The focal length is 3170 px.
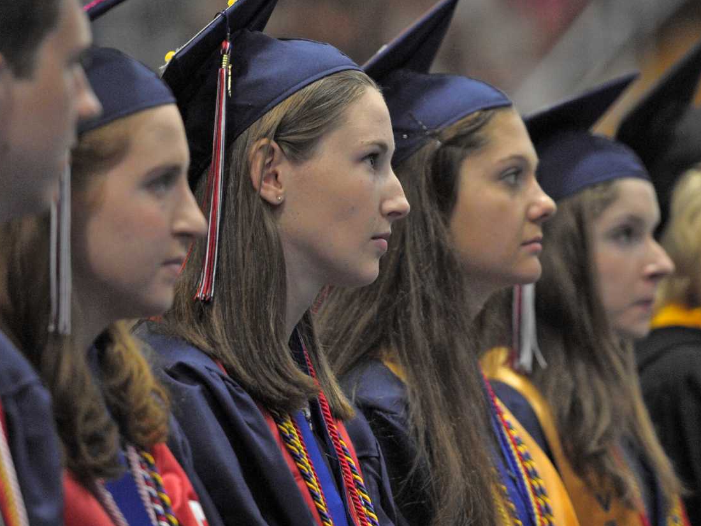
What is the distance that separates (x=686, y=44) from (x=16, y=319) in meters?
17.1

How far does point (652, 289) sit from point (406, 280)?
132 centimetres

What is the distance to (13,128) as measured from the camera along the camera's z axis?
3487 millimetres

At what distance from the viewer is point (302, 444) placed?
5.24m

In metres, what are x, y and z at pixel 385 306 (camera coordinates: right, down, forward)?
(0.07, 0.09, 6.32)

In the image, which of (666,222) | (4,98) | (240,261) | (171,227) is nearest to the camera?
(4,98)

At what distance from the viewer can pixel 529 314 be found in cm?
722

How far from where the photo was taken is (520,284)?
21.9 feet

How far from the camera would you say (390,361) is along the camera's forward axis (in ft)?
20.6

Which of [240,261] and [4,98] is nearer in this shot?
[4,98]

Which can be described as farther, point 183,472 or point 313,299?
point 313,299

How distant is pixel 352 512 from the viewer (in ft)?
17.6

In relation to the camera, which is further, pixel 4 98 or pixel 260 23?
pixel 260 23

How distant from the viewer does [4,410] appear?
3.66 m

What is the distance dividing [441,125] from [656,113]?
2.14 metres

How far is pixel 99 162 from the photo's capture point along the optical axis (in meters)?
4.24

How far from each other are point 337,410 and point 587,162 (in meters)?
2.06

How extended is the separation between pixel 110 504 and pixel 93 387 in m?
0.16

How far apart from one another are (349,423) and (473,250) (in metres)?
0.86

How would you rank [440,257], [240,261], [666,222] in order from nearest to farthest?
[240,261] < [440,257] < [666,222]

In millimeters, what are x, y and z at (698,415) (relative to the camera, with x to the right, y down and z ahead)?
(888, 388, 8073)

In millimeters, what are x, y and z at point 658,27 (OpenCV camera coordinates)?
(2014, -1537, 20735)

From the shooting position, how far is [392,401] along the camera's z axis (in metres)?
6.09
